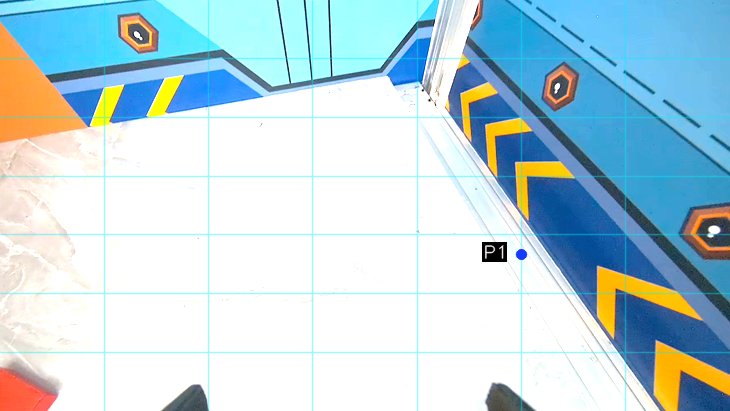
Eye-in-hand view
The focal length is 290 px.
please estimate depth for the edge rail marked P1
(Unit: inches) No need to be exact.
About 14 in
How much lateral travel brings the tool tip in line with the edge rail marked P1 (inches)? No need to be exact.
Right by 9 in
